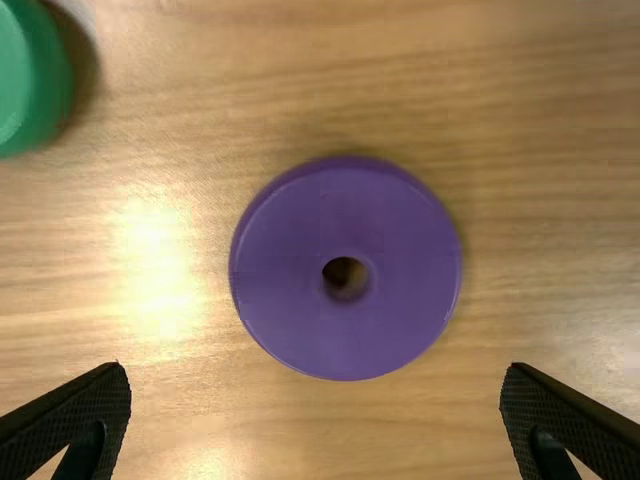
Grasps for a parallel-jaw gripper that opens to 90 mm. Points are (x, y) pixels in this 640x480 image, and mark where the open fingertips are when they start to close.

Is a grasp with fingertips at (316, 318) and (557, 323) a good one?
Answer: No

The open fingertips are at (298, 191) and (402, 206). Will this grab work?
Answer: No

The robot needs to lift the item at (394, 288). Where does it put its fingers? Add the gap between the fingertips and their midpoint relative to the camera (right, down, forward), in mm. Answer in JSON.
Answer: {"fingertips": [[220, 278], [469, 245]], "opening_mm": 90, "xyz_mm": [10, 7, 139]}

